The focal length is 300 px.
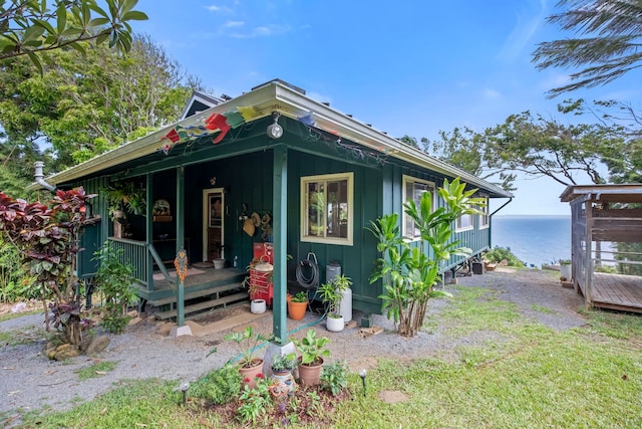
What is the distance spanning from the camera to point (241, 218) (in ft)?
19.6

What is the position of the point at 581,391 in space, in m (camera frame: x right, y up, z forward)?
(2.30, -1.56, 2.69)

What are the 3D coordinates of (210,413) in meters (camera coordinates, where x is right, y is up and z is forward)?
(-0.87, -1.56, 2.39)

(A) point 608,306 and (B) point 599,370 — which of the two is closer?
(B) point 599,370

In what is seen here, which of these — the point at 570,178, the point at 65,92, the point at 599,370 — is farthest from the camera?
the point at 570,178

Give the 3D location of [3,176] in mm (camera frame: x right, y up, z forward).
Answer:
(-11129, 1336, 10656)

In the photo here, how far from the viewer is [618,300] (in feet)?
16.8

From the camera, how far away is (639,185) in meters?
4.82

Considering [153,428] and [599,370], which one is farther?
[599,370]

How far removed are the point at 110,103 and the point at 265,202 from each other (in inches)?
401

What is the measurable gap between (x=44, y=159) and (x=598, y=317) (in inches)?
706

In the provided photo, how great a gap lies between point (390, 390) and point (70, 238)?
403cm

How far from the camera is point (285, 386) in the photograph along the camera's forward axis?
250cm

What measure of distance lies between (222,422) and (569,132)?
16.7 meters

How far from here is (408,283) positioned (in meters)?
4.20

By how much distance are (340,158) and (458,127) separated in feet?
53.6

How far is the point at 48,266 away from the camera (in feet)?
11.3

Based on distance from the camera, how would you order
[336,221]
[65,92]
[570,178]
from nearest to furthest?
[336,221] < [65,92] < [570,178]

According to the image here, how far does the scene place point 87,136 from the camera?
1170cm

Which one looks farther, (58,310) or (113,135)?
(113,135)

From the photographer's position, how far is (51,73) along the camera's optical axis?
35.9 feet

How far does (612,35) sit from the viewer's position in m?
7.86

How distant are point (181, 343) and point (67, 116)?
1121 cm
